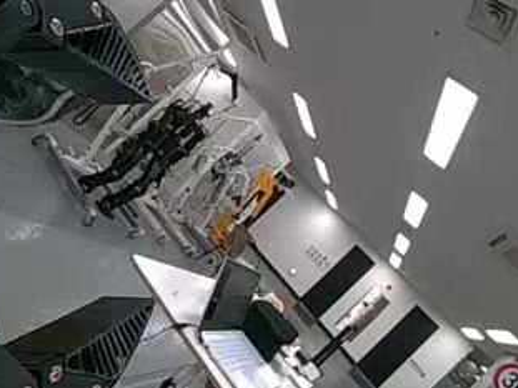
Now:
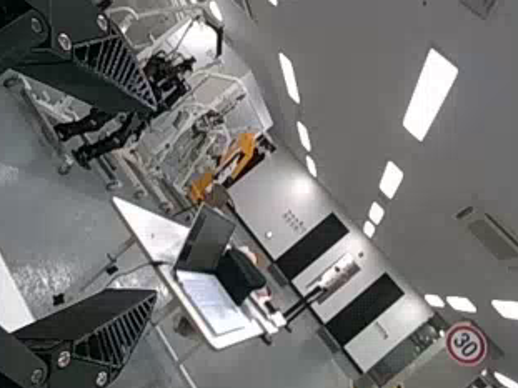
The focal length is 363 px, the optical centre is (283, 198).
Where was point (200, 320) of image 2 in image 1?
[229, 387]
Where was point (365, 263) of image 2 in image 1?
[394, 297]
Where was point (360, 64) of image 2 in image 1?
[375, 97]
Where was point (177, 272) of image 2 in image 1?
[202, 333]
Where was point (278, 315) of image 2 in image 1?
[311, 366]
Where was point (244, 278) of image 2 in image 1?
[274, 334]
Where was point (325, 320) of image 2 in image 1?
[357, 359]
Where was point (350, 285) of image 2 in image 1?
[380, 320]
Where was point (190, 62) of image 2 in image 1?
[207, 108]
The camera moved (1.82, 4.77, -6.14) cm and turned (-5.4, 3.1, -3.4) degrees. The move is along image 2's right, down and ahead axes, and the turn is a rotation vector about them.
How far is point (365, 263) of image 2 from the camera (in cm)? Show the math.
In image 1: (394, 297)
Lens distortion: small
Without the rotation = (394, 297) rotated by (5.4, -3.1, 3.4) degrees = (366, 265)
Disparity in y = 265 - 263 = 2 px, too small to triangulate
Depth ≈ 856.1 cm
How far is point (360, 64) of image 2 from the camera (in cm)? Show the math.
In image 1: (375, 97)
Lens distortion: small
Without the rotation = (375, 97) rotated by (5.4, -3.1, 3.4) degrees = (364, 66)
Disparity in x = 364 - 360 = 4 px, too small to triangulate
Depth ≈ 377.6 cm
